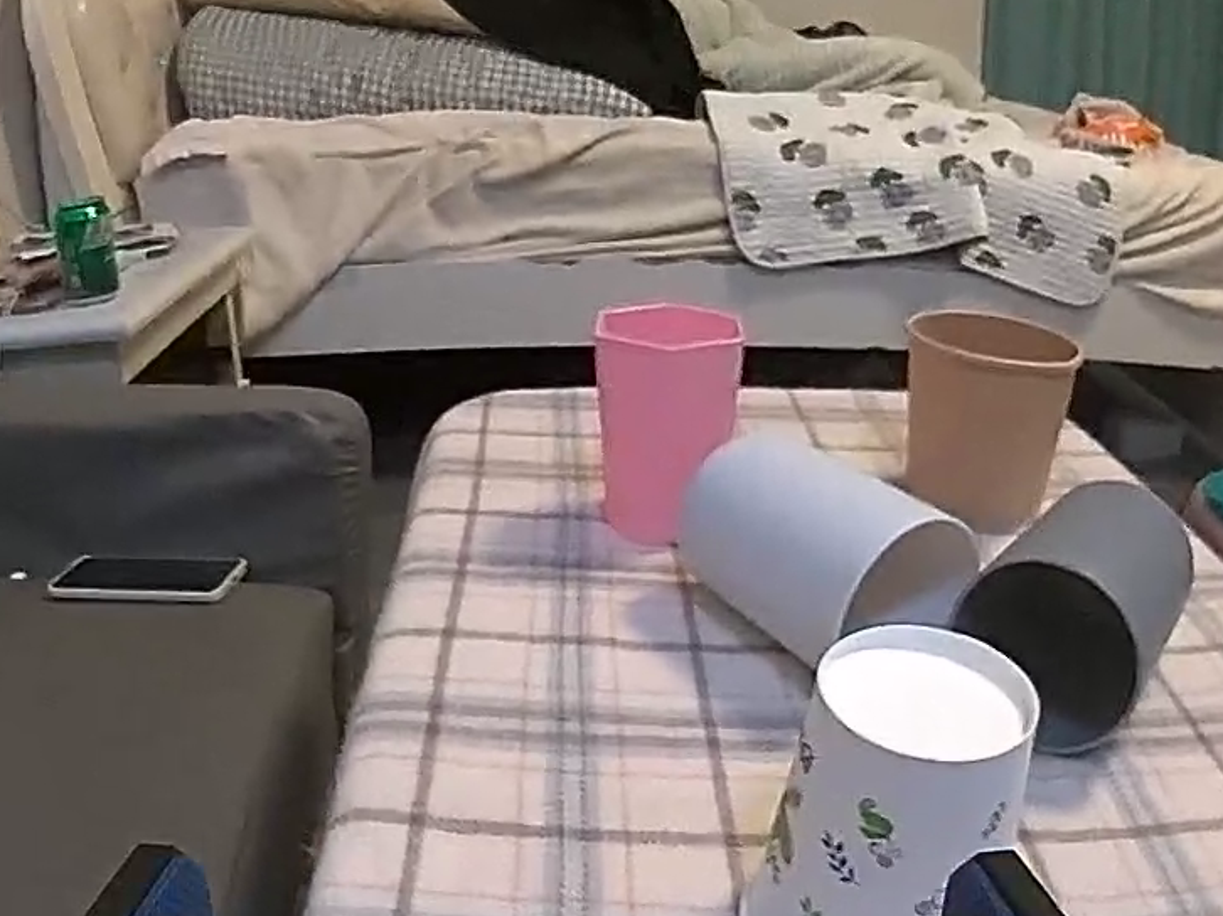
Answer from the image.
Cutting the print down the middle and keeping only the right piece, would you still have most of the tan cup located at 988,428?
yes
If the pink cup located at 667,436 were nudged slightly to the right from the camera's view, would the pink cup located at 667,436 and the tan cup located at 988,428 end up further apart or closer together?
closer together
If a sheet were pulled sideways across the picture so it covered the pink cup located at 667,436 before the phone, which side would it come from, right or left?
right
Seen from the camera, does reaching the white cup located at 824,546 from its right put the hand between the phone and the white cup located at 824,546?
no
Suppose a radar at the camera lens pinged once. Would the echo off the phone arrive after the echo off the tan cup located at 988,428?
yes
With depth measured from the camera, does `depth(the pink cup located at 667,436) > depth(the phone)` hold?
no
